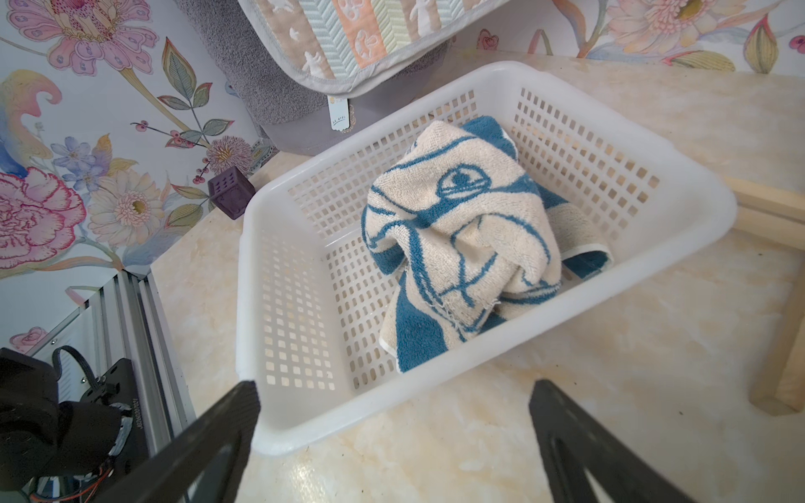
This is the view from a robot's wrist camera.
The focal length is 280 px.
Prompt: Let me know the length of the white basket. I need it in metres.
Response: 0.355 m

